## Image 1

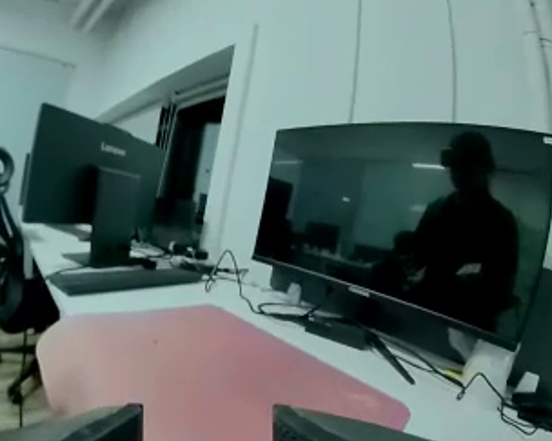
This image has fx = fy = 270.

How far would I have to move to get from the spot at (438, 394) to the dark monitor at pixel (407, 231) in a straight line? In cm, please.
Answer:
About 30 cm
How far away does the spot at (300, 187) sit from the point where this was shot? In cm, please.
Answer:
About 70 cm
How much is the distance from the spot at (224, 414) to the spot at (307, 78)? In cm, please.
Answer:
About 106 cm
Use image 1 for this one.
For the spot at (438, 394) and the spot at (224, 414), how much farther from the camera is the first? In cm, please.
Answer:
About 15 cm
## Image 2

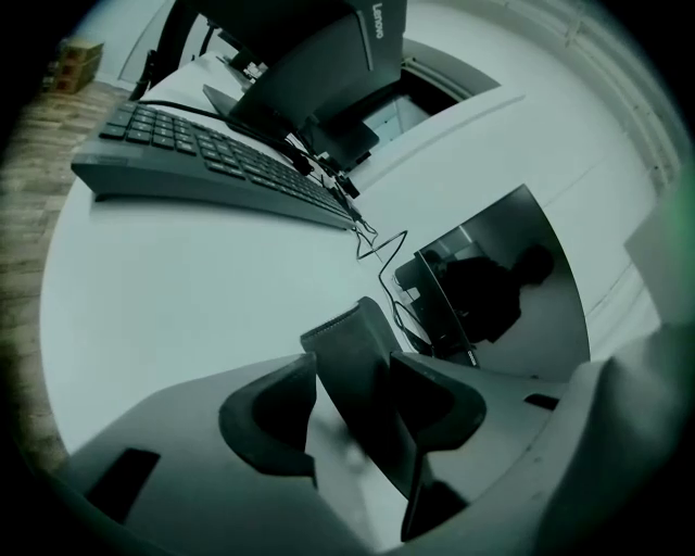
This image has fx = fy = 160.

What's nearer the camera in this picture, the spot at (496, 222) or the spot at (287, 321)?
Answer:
The spot at (287, 321)
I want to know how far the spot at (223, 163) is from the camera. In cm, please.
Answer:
About 10 cm
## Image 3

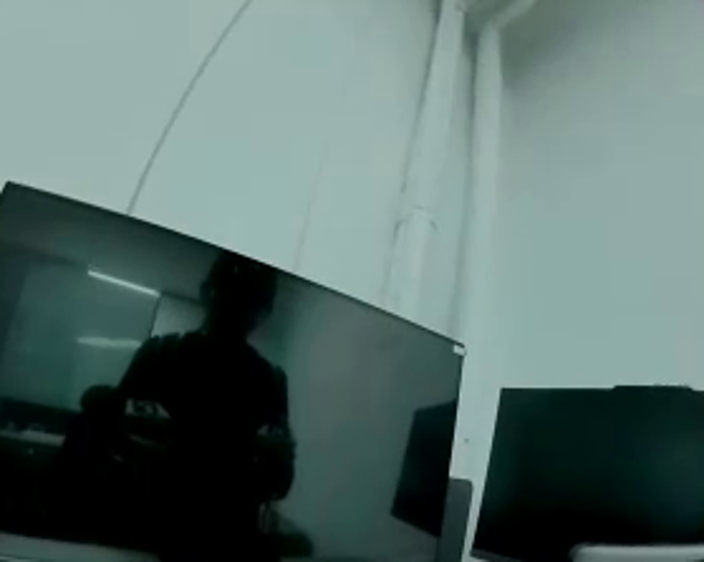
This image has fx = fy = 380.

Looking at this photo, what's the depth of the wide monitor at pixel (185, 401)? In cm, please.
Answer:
About 35 cm
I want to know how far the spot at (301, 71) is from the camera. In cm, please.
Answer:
About 91 cm
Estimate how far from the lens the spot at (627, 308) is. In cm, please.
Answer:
About 83 cm
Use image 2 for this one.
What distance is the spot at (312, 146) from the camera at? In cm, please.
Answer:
About 60 cm
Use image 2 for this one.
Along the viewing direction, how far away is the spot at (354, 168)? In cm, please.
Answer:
About 63 cm
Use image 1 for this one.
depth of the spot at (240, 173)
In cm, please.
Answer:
About 113 cm
